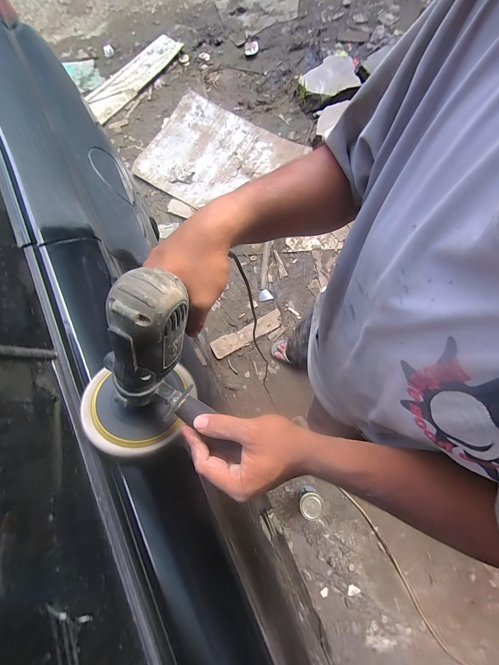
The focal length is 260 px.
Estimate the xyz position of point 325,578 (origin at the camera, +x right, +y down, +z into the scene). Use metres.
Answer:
(0.342, 1.115, 1.182)

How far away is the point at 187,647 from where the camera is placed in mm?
381

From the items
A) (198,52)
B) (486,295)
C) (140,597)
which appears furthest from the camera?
(198,52)

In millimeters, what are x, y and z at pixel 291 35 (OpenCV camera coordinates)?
(303, -2165, 1901)

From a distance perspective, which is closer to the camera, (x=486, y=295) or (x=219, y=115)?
(x=486, y=295)

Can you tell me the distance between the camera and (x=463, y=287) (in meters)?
0.180

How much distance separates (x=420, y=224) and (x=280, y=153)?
1.879 m

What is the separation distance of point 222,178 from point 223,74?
0.779m

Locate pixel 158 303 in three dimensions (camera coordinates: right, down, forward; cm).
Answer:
(-7.4, -2.3, 21.1)

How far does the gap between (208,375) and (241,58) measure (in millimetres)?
2300

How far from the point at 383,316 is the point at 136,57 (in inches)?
111.52

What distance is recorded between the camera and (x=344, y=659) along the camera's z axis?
3.532ft

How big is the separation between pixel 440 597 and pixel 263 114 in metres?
2.784

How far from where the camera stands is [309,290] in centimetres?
150.7

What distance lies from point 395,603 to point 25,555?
5.072 feet

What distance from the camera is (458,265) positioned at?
181 millimetres

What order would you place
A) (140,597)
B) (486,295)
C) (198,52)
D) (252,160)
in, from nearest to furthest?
(486,295) → (140,597) → (252,160) → (198,52)

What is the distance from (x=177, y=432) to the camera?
0.339m

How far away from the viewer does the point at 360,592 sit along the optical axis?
1.156 meters

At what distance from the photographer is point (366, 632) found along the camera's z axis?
44.12 inches

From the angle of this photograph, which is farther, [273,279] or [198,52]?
[198,52]

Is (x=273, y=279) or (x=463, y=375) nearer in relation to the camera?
(x=463, y=375)

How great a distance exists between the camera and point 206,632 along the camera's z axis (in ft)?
1.330
